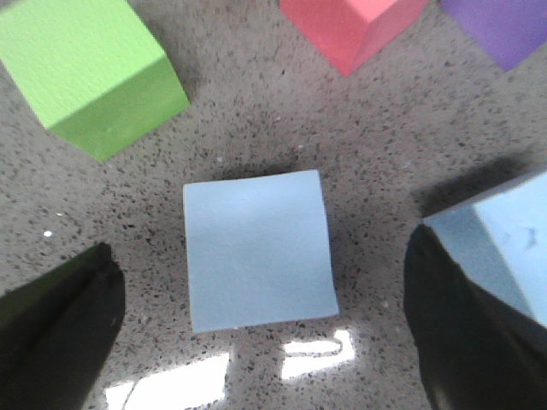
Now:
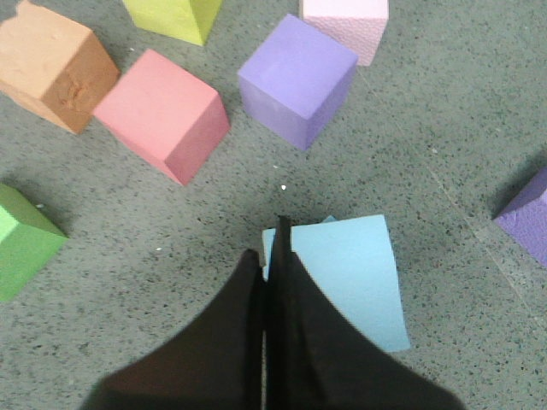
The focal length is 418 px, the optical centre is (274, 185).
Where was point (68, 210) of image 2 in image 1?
[196, 70]
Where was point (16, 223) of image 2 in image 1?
[164, 53]
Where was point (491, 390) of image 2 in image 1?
out of view
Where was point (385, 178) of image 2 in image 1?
out of view
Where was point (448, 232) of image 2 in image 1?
out of view
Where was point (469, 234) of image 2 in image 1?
out of view
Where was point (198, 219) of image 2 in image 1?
[356, 122]
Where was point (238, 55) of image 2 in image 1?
out of view
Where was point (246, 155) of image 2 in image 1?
[430, 59]
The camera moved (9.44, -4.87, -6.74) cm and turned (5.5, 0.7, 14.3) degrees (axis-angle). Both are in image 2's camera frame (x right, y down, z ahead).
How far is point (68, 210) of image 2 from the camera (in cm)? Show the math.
Match in image 1: (196, 70)
Lens distortion: small
With the camera's turn undone = (196, 70) rotated by (-5.5, -0.7, -14.3) degrees = (172, 134)
Disparity in x = 172 − 68 = 104 px
Pixels from centre = 172 − 274 = -102 px
Depth = (focal length × move right − pixels from centre × move ahead) / disparity = (418 × 9.44 − (-102) × (-6.74)) / 104 = (3945.92 − 687.48) / 104 = 3258.44 / 104 = 31.3 cm
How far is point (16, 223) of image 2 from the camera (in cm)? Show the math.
Match in image 1: (164, 53)
Lens distortion: small
With the camera's turn undone = (164, 53) rotated by (-5.5, -0.7, -14.3) degrees = (137, 126)
Disparity in x = 137 − 16 = 121 px
Pixels from centre = 137 − 274 = -137 px
Depth = (focal length × move right − pixels from centre × move ahead) / disparity = (418 × 9.44 − (-137) × (-6.74)) / 121 = (3945.92 − 923.38) / 121 = 3022.54 / 121 = 25.0 cm
